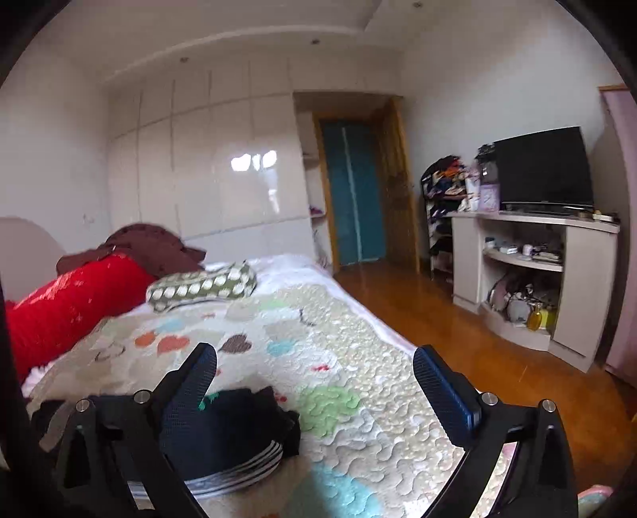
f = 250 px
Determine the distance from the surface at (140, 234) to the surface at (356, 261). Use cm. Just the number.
281

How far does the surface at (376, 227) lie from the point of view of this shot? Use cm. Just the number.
334

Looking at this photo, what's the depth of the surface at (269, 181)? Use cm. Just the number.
211

